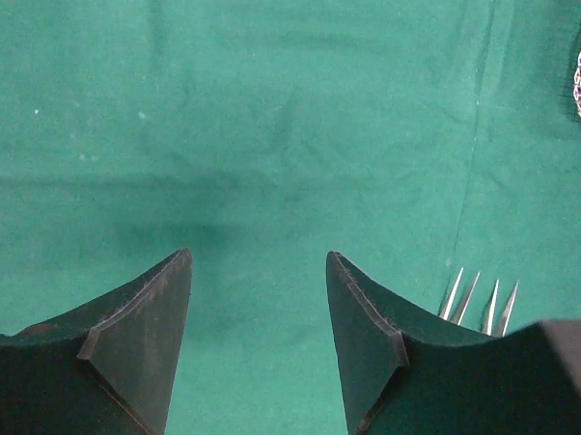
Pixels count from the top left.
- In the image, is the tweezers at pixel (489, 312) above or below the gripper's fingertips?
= below
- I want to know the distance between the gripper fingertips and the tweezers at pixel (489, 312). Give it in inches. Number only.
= 7.6
